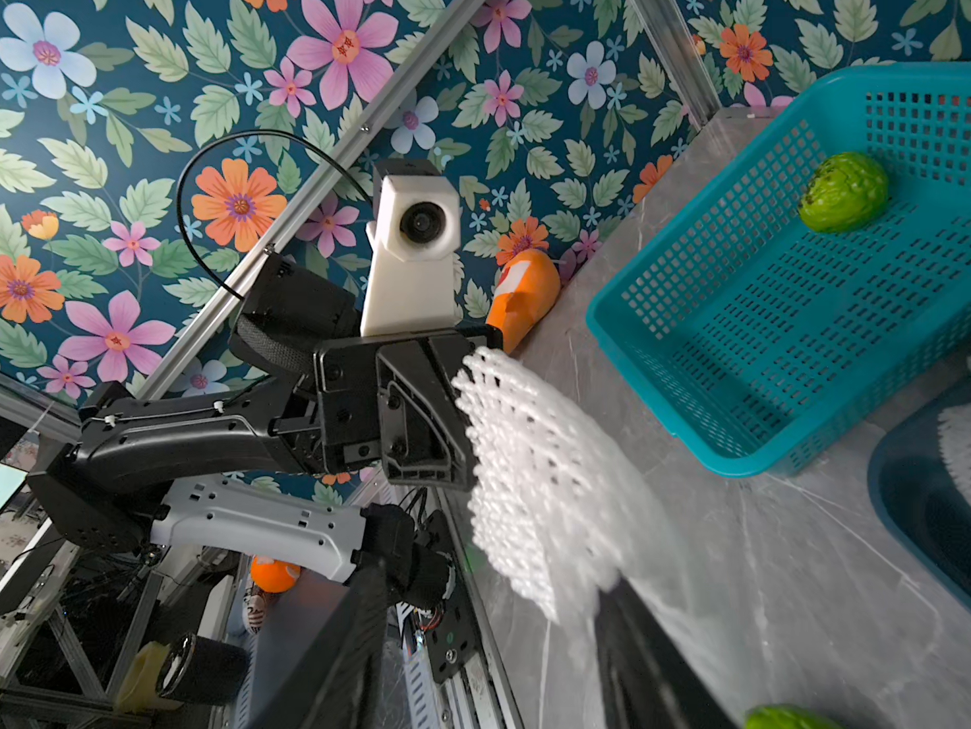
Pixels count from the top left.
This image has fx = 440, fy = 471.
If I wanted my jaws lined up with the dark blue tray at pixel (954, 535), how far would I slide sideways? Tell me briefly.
For the dark blue tray: 12.4 inches to the right.
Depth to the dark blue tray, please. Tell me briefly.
11.5 inches, roughly.
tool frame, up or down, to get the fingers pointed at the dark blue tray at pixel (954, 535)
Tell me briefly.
You'd move down.
